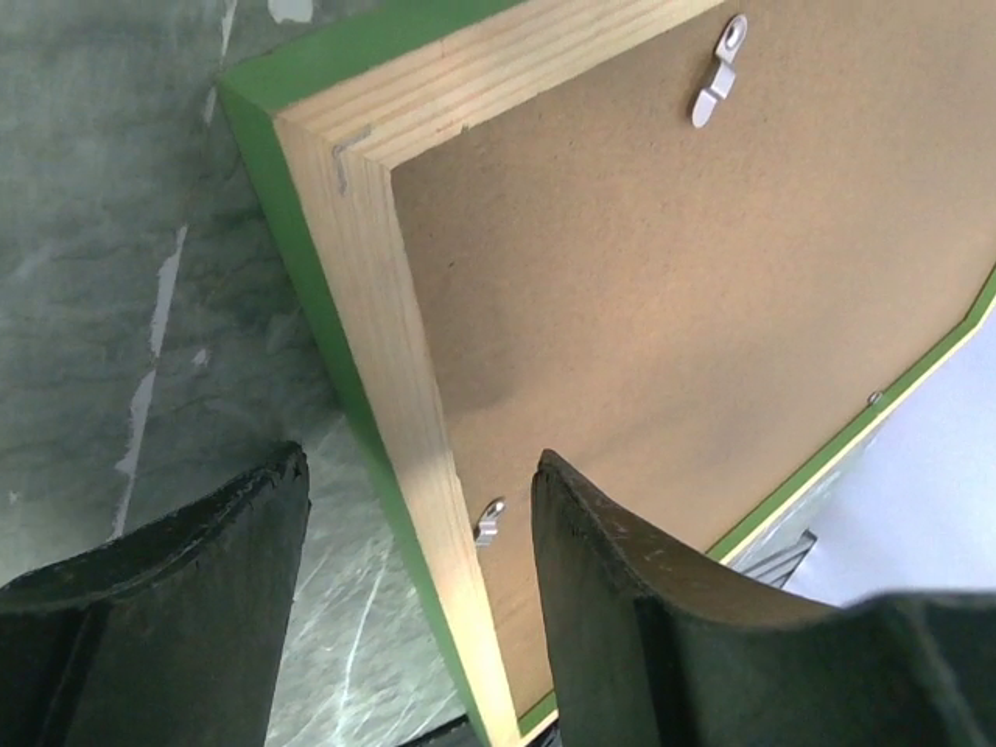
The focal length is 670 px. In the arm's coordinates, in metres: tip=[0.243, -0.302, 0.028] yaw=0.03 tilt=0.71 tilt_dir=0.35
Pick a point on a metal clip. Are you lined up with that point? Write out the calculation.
Metal clip: pixel (716, 92)
Going straight down, the gripper lands at: (419, 456)
Offset right in the picture ~ 0.083 m
Offset up in the picture ~ 0.064 m
Picture right, in the arm's axes = (cos(yaw), sin(yaw)) = (cos(0.03), sin(0.03)) = (1.000, 0.030)
Picture up, in the arm's axes = (-sin(yaw), cos(yaw)) = (-0.030, 1.000)
Move = offset right * picture right + offset up * picture up = 0.083 * (1.000, 0.030) + 0.064 * (-0.030, 1.000) = (0.081, 0.066) m
Target = tip + move = (0.243, -0.302) + (0.081, 0.066) = (0.324, -0.236) m
Distance to move = sqrt(0.081**2 + 0.066**2) = 0.104 m
Lined up (within 0.02 m)? 0.104 >= 0.02, so no
